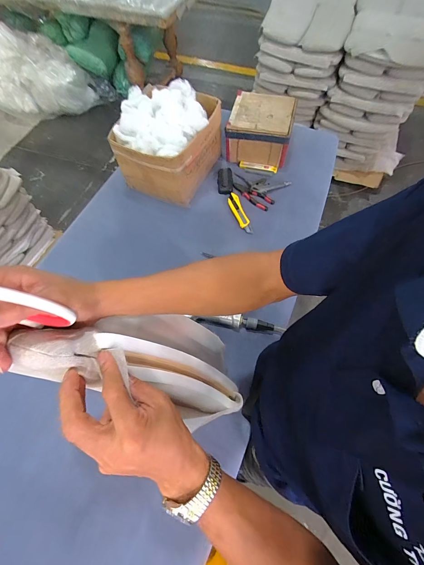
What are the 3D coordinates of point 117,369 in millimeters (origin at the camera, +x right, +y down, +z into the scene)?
(-93, 85, 258)

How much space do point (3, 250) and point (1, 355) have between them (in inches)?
60.42

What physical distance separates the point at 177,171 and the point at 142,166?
0.114 m

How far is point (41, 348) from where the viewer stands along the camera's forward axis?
0.238 m

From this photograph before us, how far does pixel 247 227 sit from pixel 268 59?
114.7 cm

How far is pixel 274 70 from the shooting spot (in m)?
1.405

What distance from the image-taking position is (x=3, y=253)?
1436 mm

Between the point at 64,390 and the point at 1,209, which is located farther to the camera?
the point at 1,209

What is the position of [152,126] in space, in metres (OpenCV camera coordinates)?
(-0.171, -0.452, 0.762)

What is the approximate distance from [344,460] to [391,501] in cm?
4.8

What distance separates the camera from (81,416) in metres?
0.223

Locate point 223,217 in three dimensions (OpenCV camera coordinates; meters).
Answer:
(0.038, -0.210, 0.858)

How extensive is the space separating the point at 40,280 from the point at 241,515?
0.307 metres

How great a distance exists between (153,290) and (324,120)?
1678mm

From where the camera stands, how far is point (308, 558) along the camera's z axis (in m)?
0.268

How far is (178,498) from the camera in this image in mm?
257

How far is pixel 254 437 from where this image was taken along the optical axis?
0.568m

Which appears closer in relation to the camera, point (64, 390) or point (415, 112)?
point (64, 390)

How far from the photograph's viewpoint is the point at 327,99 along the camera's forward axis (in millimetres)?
1429

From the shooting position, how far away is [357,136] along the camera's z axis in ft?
4.954

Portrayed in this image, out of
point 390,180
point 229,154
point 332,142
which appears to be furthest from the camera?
point 390,180

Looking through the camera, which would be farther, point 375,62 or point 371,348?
point 375,62

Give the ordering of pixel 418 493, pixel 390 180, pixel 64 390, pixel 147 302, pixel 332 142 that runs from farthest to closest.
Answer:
pixel 390 180 → pixel 332 142 → pixel 147 302 → pixel 64 390 → pixel 418 493
